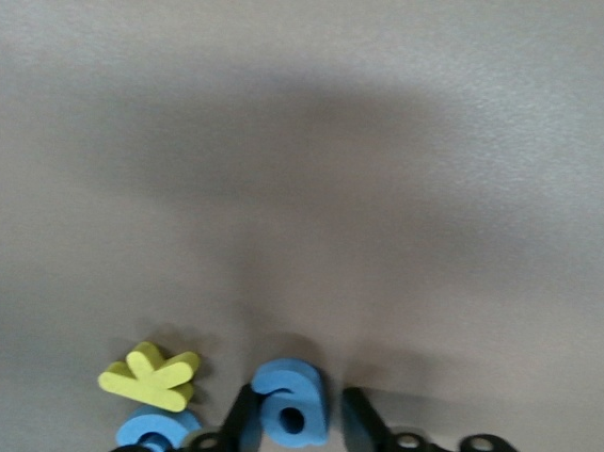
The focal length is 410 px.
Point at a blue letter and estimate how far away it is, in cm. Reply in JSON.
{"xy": [292, 403], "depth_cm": 14.2}
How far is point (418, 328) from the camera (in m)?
0.14
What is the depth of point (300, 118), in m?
0.12
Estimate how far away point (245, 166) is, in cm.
13.1
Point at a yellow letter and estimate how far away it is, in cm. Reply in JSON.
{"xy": [152, 375], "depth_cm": 14.9}
